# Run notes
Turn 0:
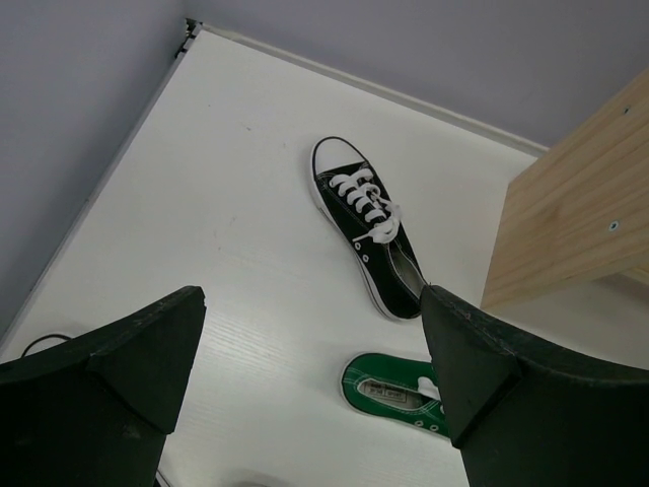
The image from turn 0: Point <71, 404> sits 7.3 centimeters from the camera.
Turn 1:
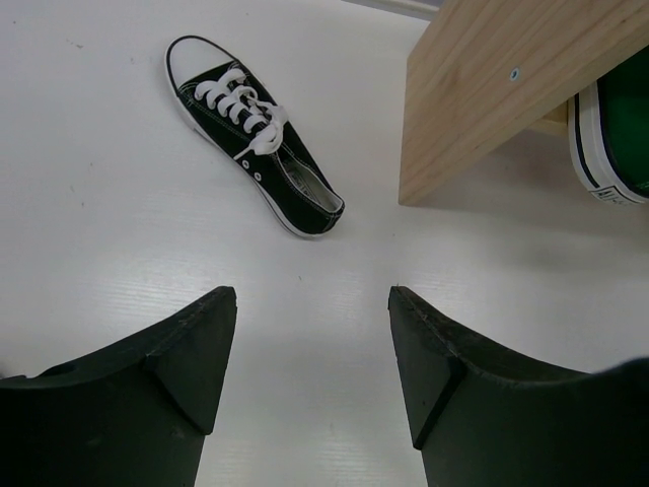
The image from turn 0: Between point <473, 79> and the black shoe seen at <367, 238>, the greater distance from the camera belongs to point <473, 79>.
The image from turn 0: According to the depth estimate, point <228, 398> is 42.9 centimeters from the camera.
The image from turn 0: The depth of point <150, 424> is 10.4 centimeters.
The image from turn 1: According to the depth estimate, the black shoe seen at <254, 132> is 36.8 centimeters from the camera.
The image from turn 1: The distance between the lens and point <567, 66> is 22.7 centimeters.
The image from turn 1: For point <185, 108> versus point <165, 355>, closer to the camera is point <165, 355>.
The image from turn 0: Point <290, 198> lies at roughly 51.5 centimeters from the camera.
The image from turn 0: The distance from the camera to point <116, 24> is 46.8 centimeters.
